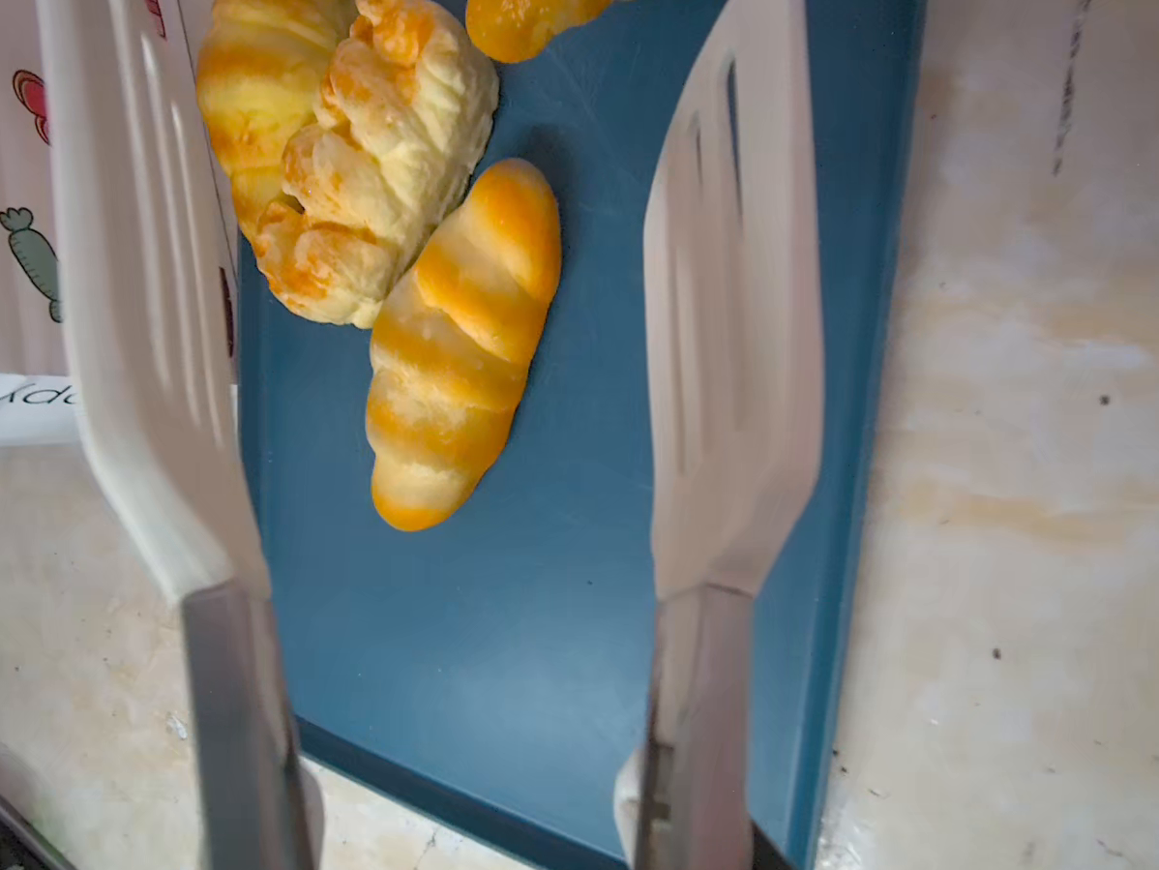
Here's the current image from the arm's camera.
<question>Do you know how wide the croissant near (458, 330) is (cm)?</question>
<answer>It's about 5.6 cm across.</answer>
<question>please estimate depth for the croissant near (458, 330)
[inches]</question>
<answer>The camera is 8.7 in from the croissant near (458, 330).</answer>
